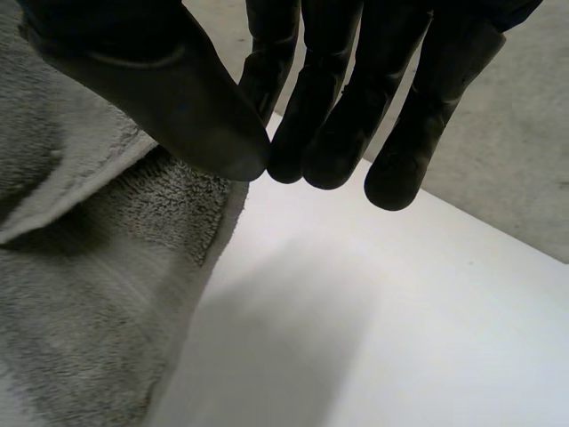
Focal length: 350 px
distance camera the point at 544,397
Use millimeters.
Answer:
It's 266 millimeters away.
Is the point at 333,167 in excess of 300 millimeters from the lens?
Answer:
no
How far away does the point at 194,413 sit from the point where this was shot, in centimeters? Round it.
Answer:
I'd estimate 18 centimeters.
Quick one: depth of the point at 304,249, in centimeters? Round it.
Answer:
33 centimeters or so.
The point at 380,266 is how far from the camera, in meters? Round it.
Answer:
Somewhere near 0.35 meters.
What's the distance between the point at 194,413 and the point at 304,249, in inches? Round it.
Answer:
My estimate is 7 inches.
